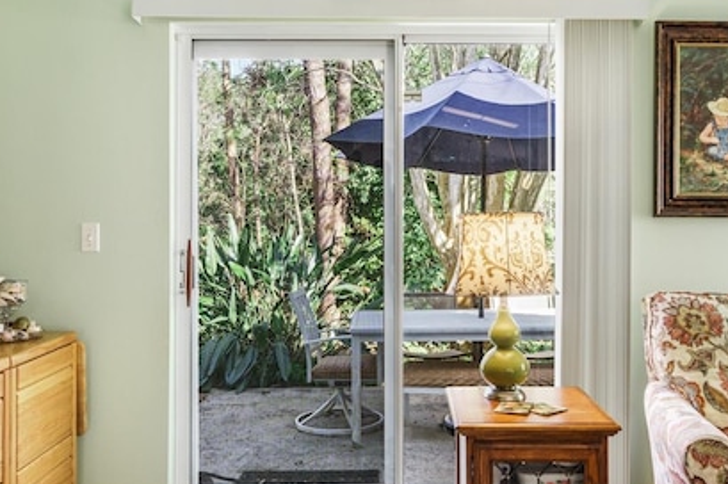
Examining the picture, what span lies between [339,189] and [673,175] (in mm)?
1426

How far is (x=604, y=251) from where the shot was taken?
309cm

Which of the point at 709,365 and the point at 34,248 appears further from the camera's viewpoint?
the point at 34,248

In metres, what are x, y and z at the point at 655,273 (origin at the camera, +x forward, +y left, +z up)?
(3.14, -1.25, -0.13)

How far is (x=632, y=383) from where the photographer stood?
3151 millimetres

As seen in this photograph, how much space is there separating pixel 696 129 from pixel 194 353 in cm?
236

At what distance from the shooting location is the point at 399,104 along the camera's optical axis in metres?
3.25

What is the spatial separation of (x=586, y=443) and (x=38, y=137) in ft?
8.06

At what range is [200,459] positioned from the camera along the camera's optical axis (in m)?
3.36

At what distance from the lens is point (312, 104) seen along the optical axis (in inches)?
130

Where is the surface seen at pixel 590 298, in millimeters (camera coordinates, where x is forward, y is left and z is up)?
(3106, -949, -235)

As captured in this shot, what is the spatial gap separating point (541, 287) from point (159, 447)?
1.81 meters

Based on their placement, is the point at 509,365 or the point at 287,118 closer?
the point at 509,365

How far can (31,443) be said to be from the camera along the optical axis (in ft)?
8.86

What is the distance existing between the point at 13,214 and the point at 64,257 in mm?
274

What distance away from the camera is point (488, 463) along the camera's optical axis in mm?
2146

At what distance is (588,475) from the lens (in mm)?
2133

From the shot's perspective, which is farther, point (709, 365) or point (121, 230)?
point (121, 230)

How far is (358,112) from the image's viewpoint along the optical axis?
3286 mm

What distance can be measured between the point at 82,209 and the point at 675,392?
2.42 metres

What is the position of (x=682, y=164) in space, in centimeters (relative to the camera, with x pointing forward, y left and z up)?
(310, -134, 33)
